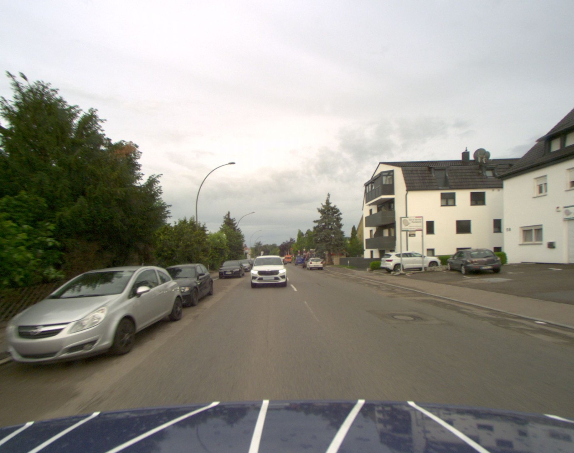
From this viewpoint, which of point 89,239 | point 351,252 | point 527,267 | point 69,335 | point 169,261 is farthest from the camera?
point 351,252

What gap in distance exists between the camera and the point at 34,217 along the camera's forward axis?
313 inches

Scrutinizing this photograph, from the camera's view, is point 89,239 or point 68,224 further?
point 89,239

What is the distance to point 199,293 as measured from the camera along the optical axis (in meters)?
9.70

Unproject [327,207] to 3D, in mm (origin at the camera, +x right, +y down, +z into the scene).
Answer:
(6765, -3120, 50231)

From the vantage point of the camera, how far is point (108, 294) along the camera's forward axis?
18.9 feet

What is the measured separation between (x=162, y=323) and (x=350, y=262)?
3241 cm

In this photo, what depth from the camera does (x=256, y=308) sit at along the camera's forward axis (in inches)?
350

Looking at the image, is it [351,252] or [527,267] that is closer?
[527,267]

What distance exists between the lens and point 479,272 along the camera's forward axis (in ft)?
53.8

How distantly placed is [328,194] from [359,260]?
67.2 ft

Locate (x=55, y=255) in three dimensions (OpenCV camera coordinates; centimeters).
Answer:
(-701, 88, 799)

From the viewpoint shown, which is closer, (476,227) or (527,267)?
(527,267)

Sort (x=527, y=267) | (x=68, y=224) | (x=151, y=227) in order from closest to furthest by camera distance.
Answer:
(x=68, y=224) → (x=151, y=227) → (x=527, y=267)

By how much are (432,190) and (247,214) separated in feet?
101

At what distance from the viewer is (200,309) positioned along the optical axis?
352 inches

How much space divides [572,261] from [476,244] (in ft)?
36.2

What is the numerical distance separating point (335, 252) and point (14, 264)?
4443 cm

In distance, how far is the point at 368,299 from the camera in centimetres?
1099

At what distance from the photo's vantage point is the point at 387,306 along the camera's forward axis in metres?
9.38

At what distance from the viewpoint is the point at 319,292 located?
41.8 feet

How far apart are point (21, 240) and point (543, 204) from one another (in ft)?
91.4

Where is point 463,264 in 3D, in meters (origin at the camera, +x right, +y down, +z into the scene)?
(10.26, 2.35, 17.26)
